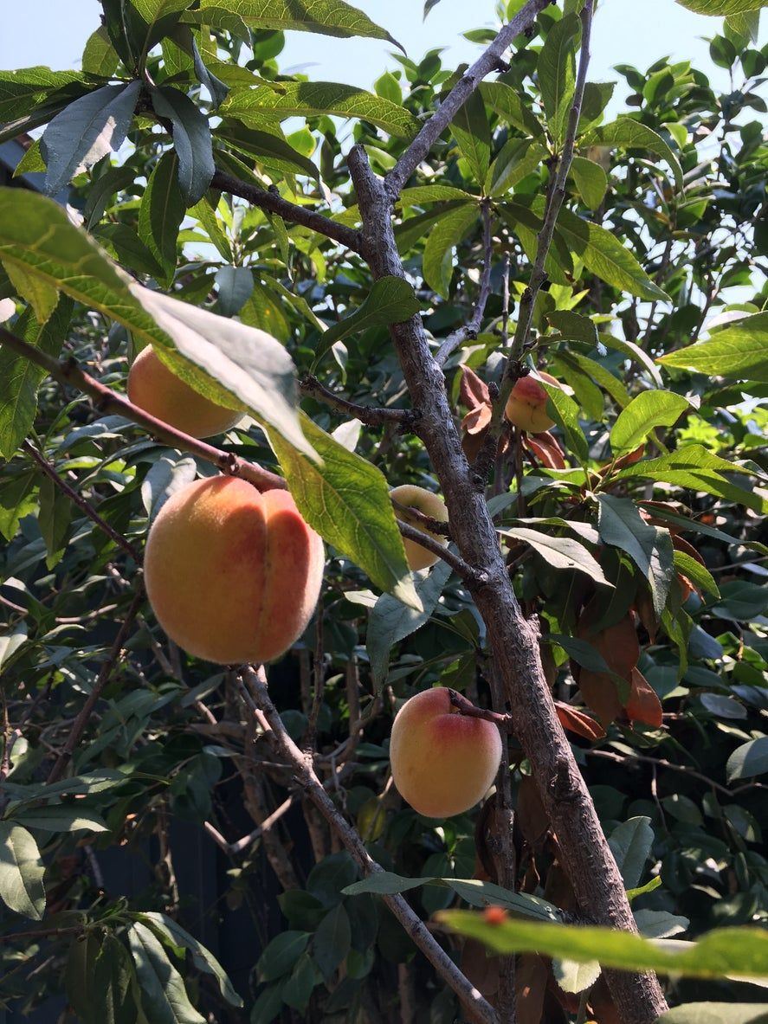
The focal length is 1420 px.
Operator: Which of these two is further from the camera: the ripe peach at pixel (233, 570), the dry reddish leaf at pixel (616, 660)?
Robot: The dry reddish leaf.
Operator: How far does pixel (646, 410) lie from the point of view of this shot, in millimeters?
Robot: About 816 millimeters.
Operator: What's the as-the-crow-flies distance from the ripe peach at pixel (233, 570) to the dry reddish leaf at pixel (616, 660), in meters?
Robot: About 0.343 meters.
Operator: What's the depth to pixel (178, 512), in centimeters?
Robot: About 53.8 centimeters.
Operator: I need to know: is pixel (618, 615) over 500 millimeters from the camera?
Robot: Yep.
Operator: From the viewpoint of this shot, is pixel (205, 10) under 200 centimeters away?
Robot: Yep.
